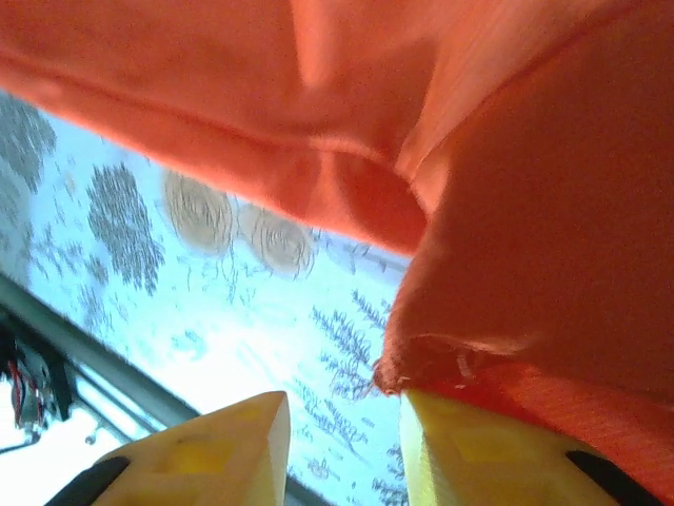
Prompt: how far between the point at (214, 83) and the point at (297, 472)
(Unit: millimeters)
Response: 159 millimeters

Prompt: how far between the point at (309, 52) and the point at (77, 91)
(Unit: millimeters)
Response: 82 millimeters

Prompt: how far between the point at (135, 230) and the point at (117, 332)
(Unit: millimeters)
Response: 80 millimeters

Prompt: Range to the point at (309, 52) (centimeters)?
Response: 10.1 centimeters

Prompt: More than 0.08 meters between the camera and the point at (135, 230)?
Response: yes

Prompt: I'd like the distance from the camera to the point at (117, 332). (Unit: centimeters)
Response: 23.3 centimeters

